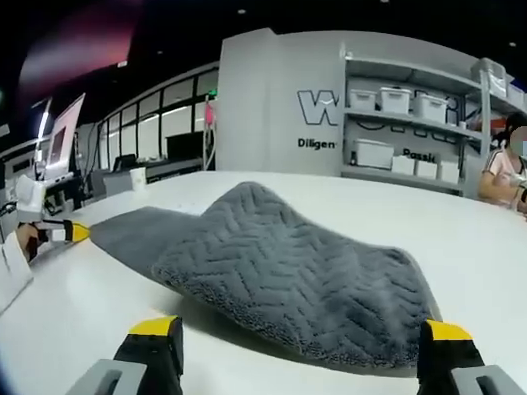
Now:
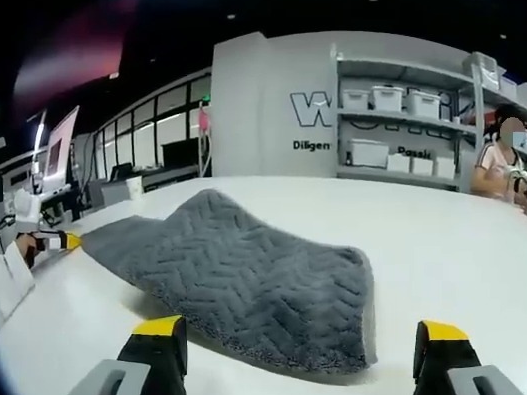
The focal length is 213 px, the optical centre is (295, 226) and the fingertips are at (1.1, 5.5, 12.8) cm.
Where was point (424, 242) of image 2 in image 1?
[432, 245]
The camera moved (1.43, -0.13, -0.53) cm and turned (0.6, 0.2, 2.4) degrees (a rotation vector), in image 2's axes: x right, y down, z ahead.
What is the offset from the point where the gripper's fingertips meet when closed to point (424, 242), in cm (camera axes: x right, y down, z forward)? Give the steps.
Match in image 1: (432, 245)
Lens distortion: too large to triangulate
Estimated depth: about 29.8 cm
Right of the camera: about 21.0 cm
Down from the camera: about 2.7 cm
Offset = (right, down, depth) - fingertips = (21.0, 2.7, 29.8) - (1.1, 5.5, 12.8) = (19.9, -2.8, 17.0) cm
Would the fingertips close on that exact spot? no
